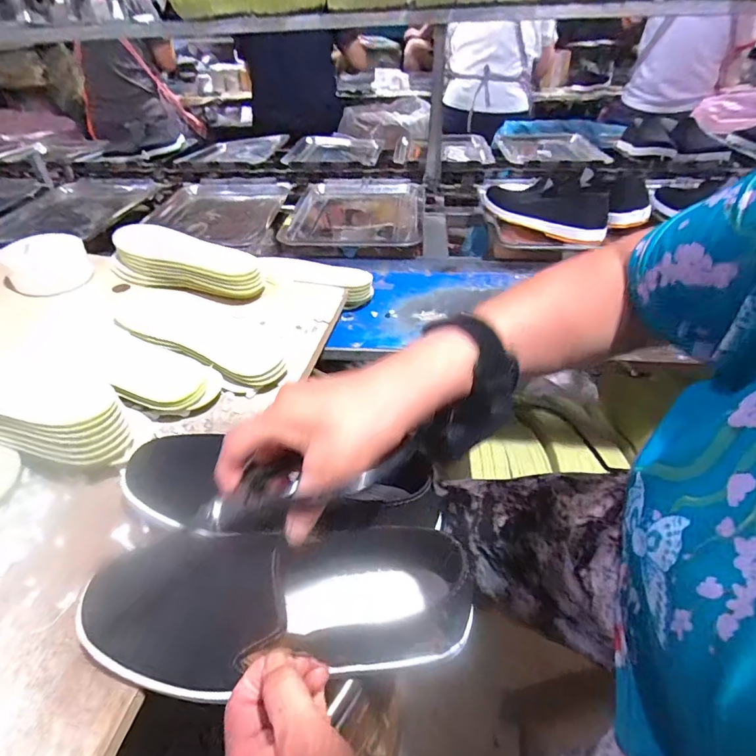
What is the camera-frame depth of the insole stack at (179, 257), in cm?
68.7
